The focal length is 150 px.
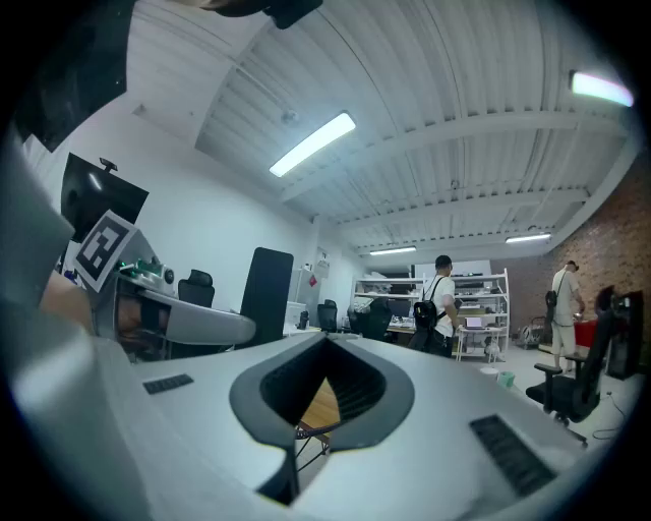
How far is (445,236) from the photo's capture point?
3.003 meters

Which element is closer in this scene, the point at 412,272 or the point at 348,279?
the point at 348,279

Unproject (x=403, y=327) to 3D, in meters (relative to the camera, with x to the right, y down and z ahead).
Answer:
(1.494, 1.402, 2.677)

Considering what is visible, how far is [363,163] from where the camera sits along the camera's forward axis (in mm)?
1598

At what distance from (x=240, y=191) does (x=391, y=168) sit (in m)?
2.227

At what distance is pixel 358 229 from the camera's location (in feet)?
11.371

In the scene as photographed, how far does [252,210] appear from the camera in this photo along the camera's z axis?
224.3cm

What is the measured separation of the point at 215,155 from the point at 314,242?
228.3cm

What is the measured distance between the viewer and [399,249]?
3311 millimetres

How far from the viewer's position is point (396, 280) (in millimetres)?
3722

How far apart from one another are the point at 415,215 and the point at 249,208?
276.6 cm

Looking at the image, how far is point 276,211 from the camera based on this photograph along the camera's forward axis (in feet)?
8.436

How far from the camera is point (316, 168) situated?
2009 mm

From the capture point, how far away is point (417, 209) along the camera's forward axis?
2.393 metres

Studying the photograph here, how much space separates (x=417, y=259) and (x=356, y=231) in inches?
71.96

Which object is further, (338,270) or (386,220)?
(338,270)

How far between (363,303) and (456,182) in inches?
86.09

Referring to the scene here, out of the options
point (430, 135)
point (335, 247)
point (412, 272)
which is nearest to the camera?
point (430, 135)

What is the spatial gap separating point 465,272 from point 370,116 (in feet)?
15.119

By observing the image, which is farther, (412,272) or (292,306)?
(412,272)

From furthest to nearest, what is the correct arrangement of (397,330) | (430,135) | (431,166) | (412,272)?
1. (412,272)
2. (397,330)
3. (431,166)
4. (430,135)

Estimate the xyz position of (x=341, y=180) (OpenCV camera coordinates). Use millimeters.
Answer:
(213, -1146, 2191)

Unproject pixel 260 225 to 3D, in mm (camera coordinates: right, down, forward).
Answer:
(-1069, -492, 2333)
